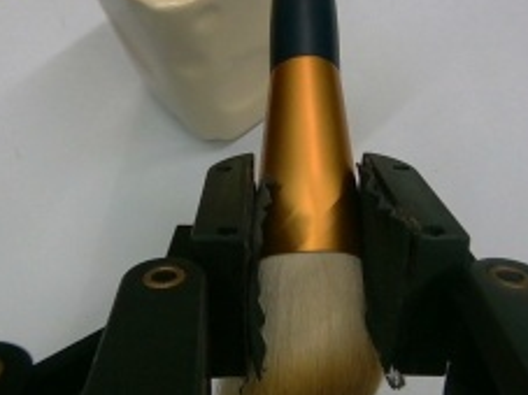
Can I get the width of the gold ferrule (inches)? Approx. 0.7 inches.
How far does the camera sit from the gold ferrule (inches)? Approx. 3.9 inches.
